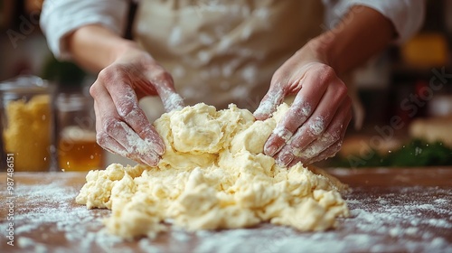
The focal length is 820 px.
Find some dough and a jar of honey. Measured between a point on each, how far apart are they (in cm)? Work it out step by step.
Dough: at (214, 180), depth ≈ 88.0 cm
Jar of honey: at (77, 133), depth ≈ 132.5 cm
Gap across the image ≈ 23.2 cm
Depth gap = 132.5 - 88.0 = 44.5 cm
Total distance = √(gap across the image² + depth gap²) = √(23.2² + 44.5²) = 50.2 cm
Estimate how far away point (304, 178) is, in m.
0.89
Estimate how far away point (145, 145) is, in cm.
92.7
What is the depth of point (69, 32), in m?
1.22
